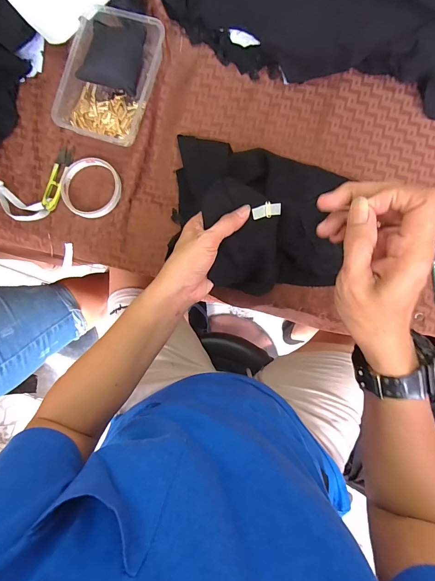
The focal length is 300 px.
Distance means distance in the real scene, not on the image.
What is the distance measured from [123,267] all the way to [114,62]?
281mm

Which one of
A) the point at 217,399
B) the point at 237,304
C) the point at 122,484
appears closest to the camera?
the point at 122,484

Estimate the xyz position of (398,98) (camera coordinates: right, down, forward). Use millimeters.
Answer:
(262, -277, 444)

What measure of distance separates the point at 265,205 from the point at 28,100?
0.406m

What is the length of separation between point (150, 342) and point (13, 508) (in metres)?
0.175

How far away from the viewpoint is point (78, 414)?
32.8cm

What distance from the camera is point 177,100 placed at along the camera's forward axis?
458mm

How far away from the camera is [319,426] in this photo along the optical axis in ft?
1.629

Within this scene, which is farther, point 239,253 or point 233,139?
point 233,139

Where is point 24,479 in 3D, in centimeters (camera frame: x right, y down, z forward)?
(-16.6, 16.3, 25.0)

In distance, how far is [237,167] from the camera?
0.430m

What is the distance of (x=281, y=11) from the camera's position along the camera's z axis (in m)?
0.387

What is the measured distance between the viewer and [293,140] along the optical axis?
448 mm

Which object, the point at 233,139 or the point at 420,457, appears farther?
the point at 233,139

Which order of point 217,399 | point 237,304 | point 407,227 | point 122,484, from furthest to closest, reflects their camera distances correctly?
point 237,304 → point 217,399 → point 122,484 → point 407,227

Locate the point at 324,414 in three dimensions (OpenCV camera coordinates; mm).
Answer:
(179, 209, 499)

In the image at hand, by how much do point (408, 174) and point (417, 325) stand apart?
217 millimetres

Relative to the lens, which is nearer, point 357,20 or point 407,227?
point 407,227

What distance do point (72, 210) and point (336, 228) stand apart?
0.361m

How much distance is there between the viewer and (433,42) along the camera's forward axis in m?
0.368

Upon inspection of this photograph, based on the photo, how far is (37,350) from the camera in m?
0.608

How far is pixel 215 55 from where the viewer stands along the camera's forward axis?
17.60 inches

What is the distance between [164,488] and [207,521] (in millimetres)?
47
